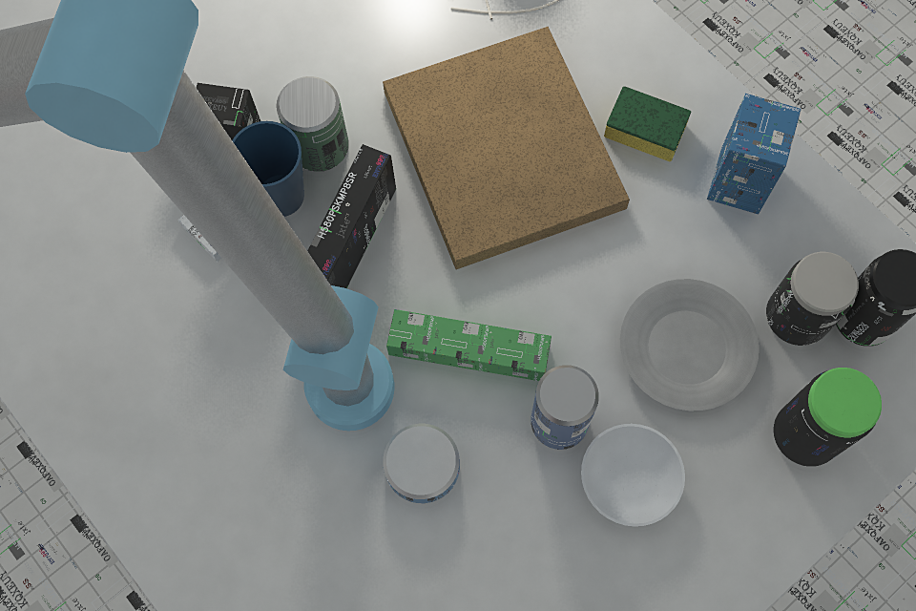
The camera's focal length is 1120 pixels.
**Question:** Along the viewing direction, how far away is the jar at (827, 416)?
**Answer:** 1.13m

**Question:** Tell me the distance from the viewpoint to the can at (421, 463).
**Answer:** 1.24m

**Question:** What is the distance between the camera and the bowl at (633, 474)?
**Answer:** 1.26m

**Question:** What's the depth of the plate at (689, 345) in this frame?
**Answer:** 1.31m

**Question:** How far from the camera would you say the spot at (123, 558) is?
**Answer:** 1.24m

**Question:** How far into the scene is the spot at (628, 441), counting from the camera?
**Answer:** 1.27m

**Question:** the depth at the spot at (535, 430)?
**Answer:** 1.25m

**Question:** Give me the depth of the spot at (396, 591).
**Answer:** 1.22m

